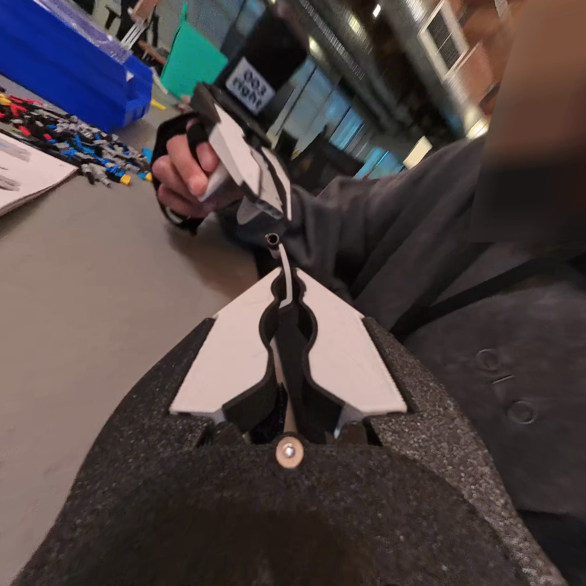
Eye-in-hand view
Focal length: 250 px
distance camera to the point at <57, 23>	30.6 cm.
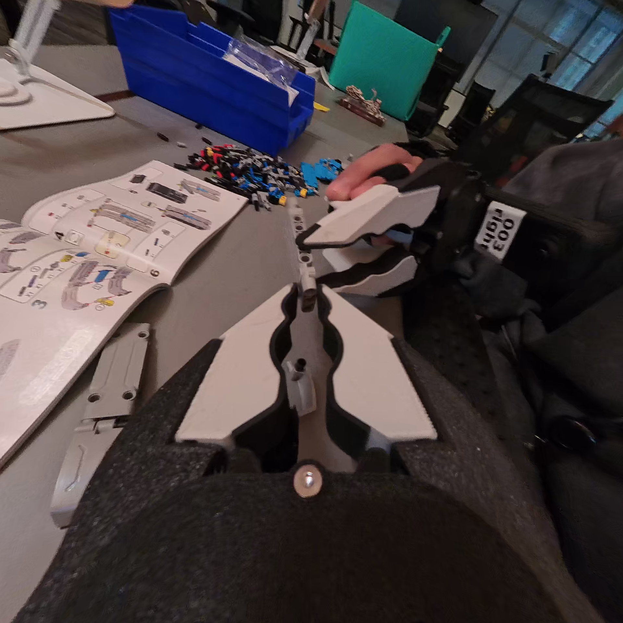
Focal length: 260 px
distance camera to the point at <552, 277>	16.7 cm.
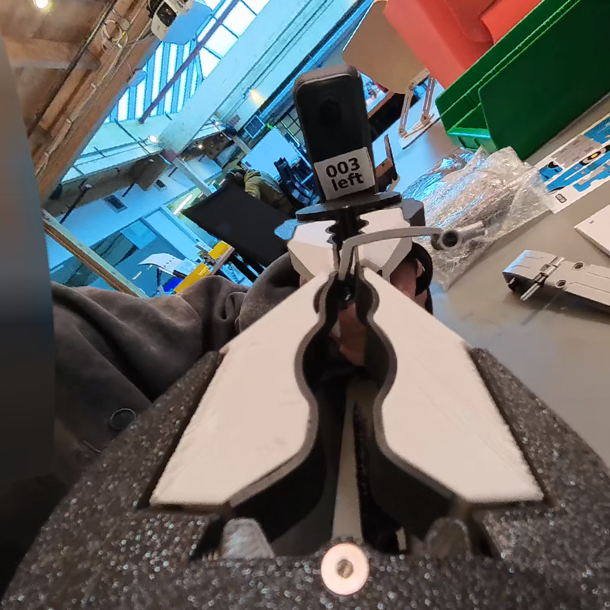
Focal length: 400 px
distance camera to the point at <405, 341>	9.5 cm.
